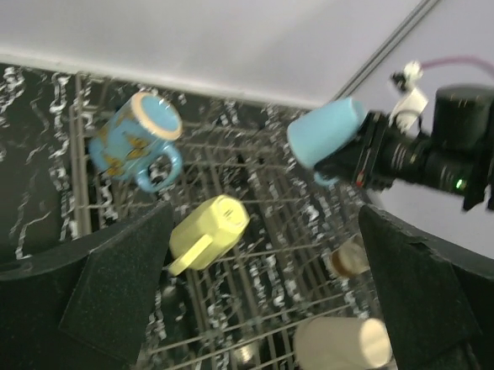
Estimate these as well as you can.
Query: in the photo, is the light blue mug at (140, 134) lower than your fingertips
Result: no
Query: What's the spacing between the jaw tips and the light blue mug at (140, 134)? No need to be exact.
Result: 34 cm
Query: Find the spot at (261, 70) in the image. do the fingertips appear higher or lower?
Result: lower
